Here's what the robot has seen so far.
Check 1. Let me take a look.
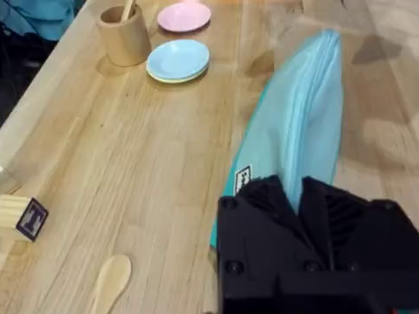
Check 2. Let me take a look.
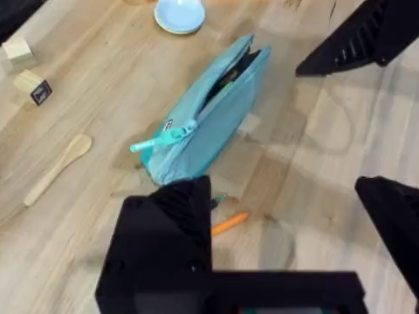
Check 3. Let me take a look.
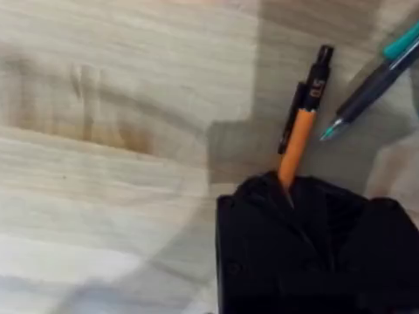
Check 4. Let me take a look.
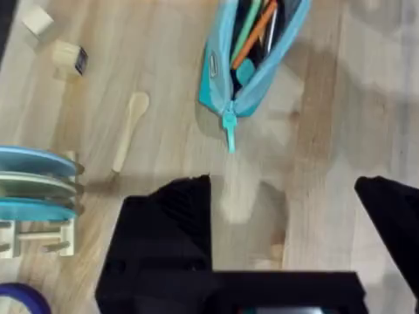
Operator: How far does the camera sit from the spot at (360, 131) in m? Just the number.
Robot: 0.445
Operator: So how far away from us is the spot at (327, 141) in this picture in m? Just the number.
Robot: 0.439
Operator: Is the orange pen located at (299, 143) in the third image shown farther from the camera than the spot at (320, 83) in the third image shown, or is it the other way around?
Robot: orange pen located at (299, 143) in the third image shown
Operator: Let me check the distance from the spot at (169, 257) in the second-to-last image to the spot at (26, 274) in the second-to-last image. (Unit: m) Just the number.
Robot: 0.112
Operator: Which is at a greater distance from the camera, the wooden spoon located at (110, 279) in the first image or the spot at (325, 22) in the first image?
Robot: spot at (325, 22) in the first image
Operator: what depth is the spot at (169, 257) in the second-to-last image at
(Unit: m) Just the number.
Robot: 0.244
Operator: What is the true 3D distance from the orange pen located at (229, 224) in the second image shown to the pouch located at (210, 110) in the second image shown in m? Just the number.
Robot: 0.144
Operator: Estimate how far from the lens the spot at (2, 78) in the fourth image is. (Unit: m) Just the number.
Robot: 0.419
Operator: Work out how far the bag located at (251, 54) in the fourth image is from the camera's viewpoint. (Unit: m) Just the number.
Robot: 0.417
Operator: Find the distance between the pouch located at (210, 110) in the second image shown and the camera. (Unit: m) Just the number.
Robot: 0.356
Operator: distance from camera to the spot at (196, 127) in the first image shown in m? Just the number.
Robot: 0.345
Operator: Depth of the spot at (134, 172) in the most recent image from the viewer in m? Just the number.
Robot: 0.412
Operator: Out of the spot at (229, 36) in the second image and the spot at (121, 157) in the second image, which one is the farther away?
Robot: spot at (229, 36) in the second image
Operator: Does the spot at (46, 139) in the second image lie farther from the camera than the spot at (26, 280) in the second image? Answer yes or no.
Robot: Yes.
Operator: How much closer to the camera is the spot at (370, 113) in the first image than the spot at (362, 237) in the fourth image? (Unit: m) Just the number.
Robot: 0.085
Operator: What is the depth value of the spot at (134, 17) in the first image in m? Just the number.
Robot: 0.387
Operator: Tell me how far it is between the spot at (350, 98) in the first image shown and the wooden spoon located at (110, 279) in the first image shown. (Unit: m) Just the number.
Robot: 0.302
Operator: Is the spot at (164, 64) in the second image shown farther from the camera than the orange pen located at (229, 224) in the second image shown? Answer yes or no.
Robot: Yes.
